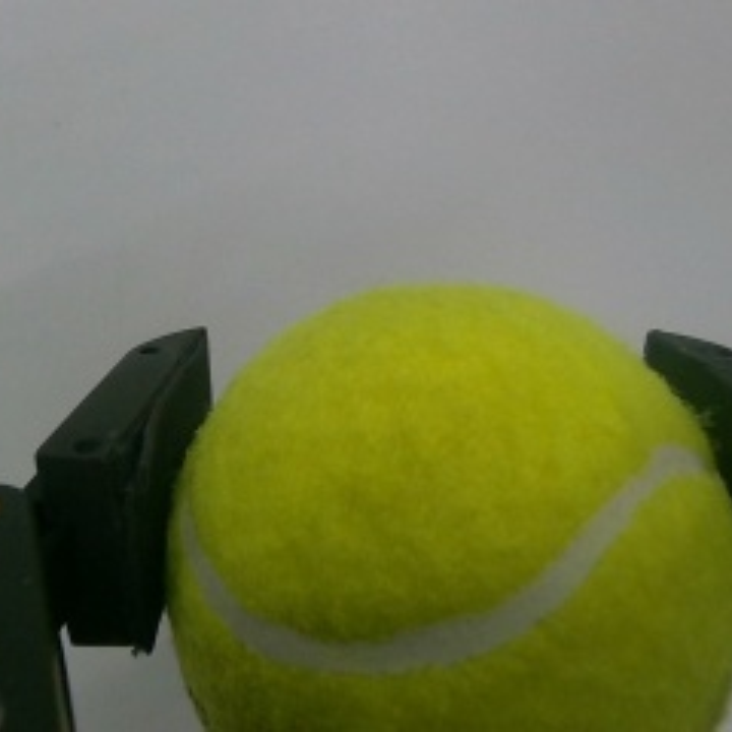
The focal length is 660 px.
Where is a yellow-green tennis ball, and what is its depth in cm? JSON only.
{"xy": [459, 565], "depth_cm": 6.0}
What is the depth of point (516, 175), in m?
0.214
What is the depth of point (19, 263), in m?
0.175
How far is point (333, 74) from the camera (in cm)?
21.1
